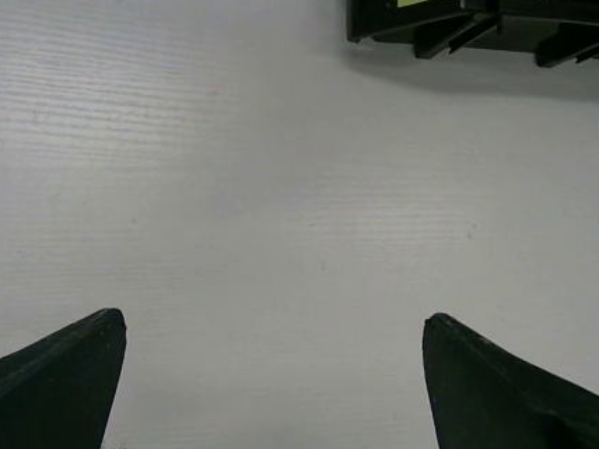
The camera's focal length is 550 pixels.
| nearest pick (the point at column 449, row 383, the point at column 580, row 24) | the point at column 449, row 383 |
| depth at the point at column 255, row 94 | 32.3 cm |
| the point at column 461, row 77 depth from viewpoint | 35.8 cm |
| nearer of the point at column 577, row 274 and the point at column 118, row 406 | the point at column 118, row 406 |
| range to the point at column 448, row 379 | 12.3 cm |
